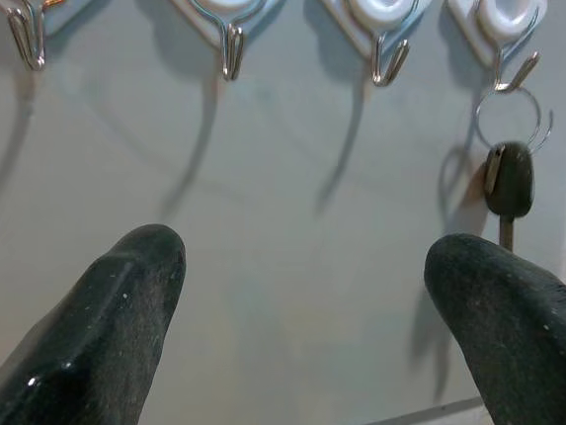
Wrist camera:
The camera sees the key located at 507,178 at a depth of 18.3 cm.
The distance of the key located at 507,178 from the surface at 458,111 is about 3.8 cm.
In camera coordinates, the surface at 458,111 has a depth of 18.6 cm.
